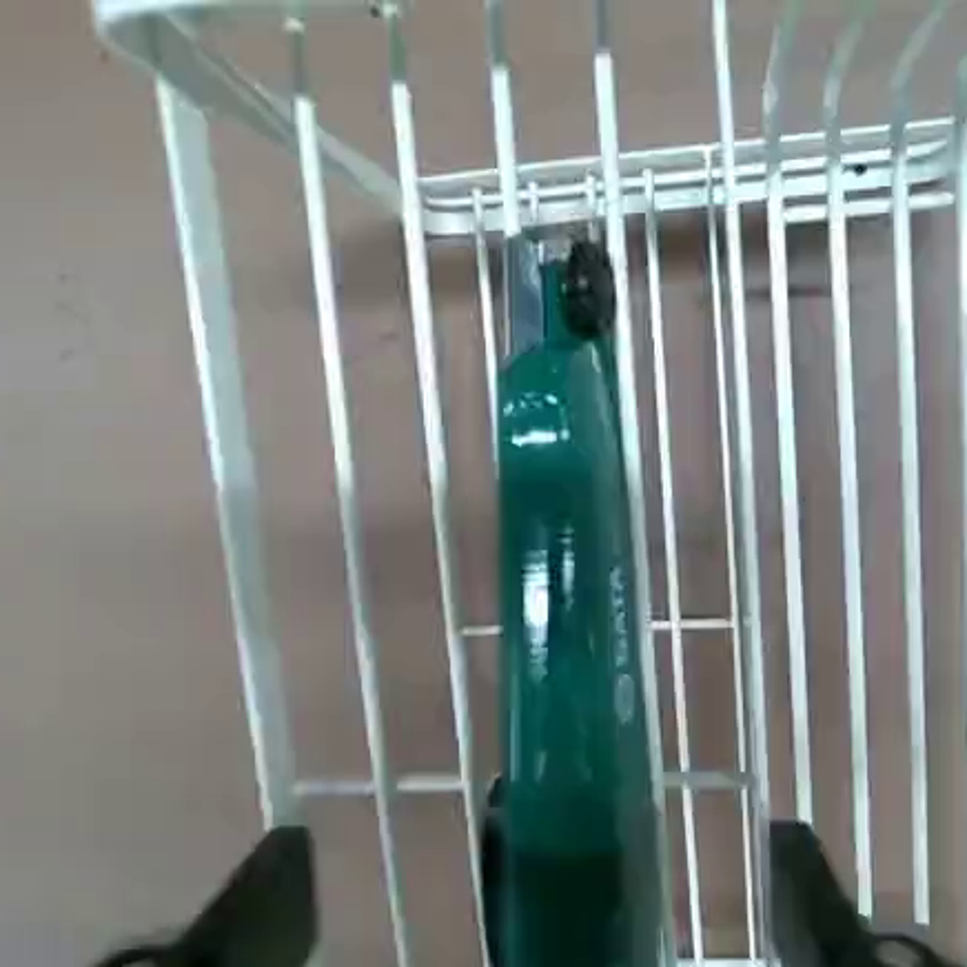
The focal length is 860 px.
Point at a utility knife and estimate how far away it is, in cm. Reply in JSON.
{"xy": [560, 664], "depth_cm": 14.4}
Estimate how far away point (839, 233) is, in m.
0.236
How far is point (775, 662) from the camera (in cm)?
31.3
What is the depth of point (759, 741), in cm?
28.7
